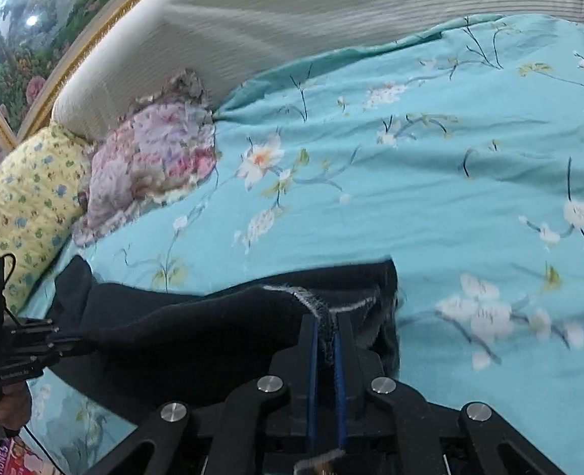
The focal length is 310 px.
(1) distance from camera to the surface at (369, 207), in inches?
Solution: 11.1 in.
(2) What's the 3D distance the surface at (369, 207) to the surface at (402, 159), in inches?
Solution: 2.7 in.
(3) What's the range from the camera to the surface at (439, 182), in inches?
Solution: 10.1 in.
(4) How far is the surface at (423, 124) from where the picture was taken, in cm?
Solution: 30.9 cm.
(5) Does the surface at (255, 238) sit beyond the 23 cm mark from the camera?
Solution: Yes.
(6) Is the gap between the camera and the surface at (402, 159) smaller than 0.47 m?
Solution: Yes.
